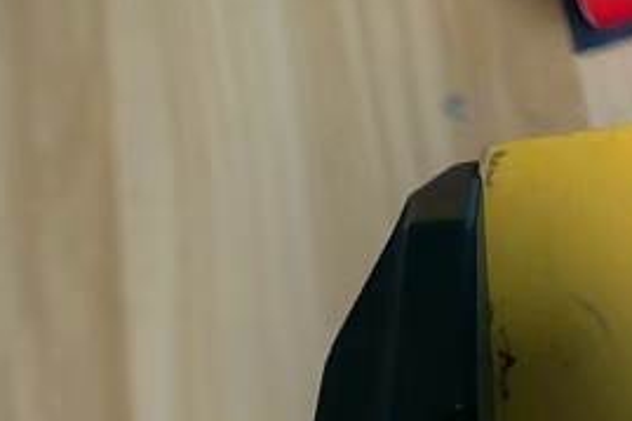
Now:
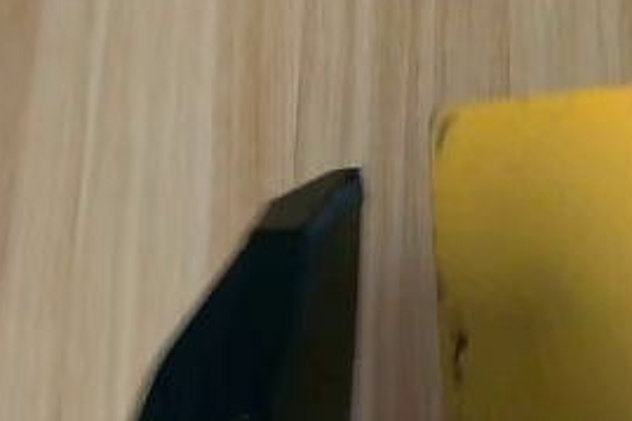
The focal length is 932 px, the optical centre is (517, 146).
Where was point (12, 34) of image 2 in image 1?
out of view
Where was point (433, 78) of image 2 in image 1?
out of view
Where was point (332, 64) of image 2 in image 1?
out of view
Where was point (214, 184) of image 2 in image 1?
out of view
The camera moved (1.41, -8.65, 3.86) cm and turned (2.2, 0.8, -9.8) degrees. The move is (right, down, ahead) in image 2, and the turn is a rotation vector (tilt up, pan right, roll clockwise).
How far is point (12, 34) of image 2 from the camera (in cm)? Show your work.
In image 1: out of view, so can't triangulate
Depth ~ 26.7 cm
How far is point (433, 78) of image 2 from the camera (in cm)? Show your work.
In image 1: out of view, so can't triangulate
Depth ~ 24.4 cm
